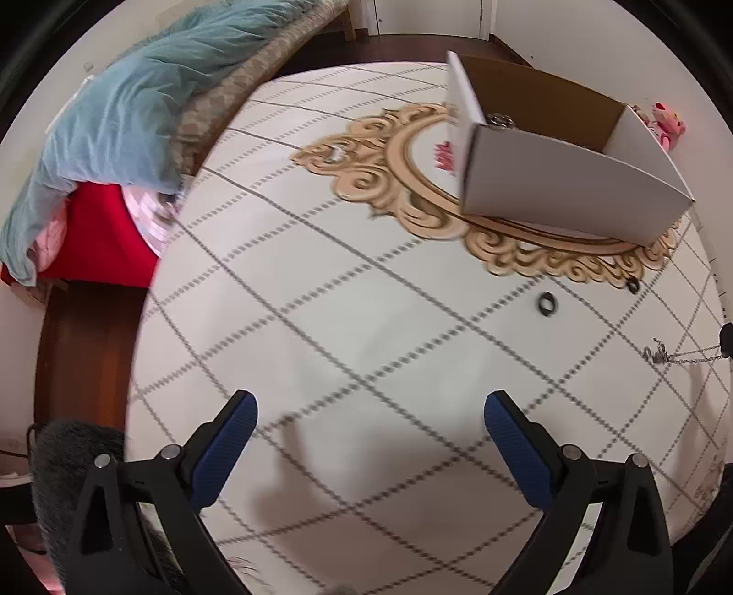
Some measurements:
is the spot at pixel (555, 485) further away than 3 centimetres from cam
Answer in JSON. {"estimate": true}
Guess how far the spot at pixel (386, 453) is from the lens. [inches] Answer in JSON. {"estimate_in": 5.0}
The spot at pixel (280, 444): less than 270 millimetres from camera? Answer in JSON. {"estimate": true}
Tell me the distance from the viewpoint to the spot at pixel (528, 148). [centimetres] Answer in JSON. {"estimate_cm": 10.5}
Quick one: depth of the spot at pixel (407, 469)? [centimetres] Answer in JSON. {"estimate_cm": 12.2}
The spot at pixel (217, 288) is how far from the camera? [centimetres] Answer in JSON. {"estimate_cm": 16.9}
